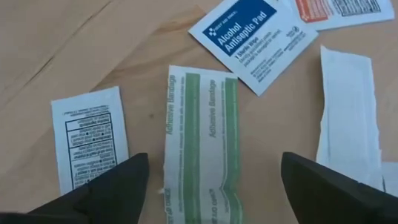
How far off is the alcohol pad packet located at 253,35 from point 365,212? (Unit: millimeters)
About 96 millimeters, straight-line.
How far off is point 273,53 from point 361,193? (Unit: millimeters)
About 80 millimeters, straight-line.
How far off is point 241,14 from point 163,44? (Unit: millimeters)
About 46 millimeters, straight-line.
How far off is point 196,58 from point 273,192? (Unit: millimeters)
About 75 millimeters, straight-line.
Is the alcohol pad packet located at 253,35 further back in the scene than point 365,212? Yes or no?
Yes
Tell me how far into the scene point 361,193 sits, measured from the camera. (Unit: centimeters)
I'd say 6.8 centimeters.
